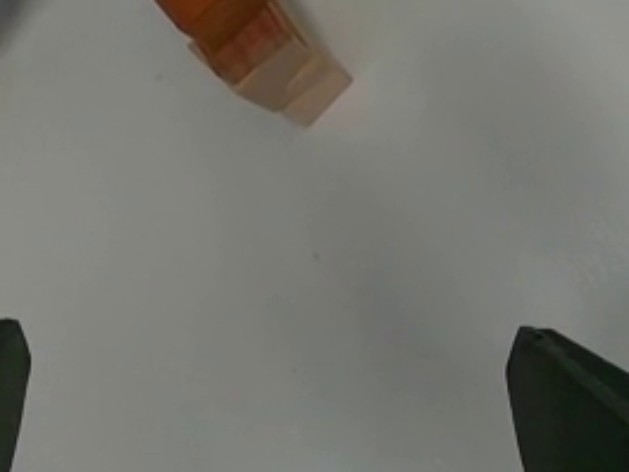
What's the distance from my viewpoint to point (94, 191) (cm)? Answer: Roughly 45.0 centimeters
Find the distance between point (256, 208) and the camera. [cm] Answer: Roughly 42.3 centimeters
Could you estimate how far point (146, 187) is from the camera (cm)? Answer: Roughly 44.2 centimeters
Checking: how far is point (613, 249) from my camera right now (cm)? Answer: Roughly 37.3 centimeters
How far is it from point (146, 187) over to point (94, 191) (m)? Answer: Roughly 0.028 meters
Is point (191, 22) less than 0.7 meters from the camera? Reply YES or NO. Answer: YES
